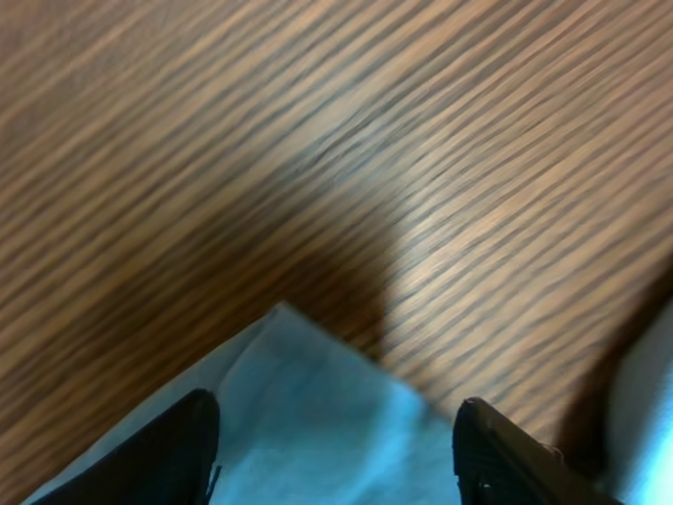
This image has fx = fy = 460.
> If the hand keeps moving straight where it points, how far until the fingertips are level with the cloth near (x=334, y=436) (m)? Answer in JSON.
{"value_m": 0.009}
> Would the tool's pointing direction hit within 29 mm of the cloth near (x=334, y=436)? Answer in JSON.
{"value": true}
